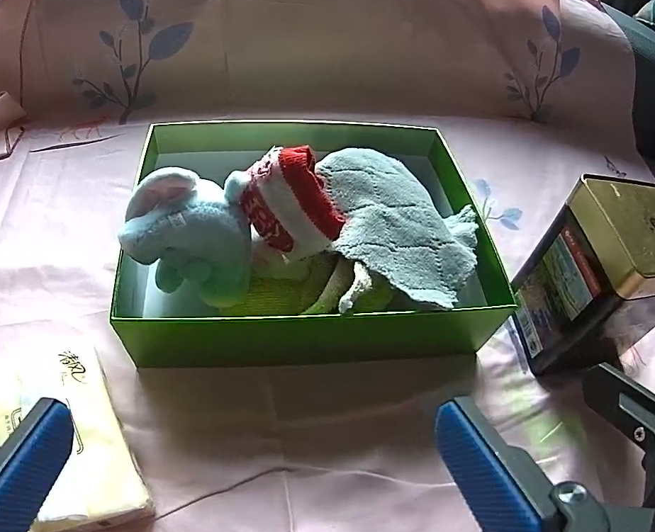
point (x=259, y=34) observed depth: 48.9 cm.
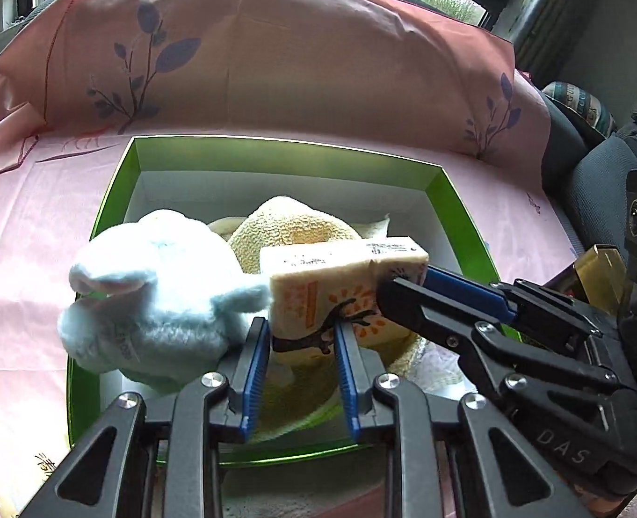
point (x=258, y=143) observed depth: 19.6 cm.
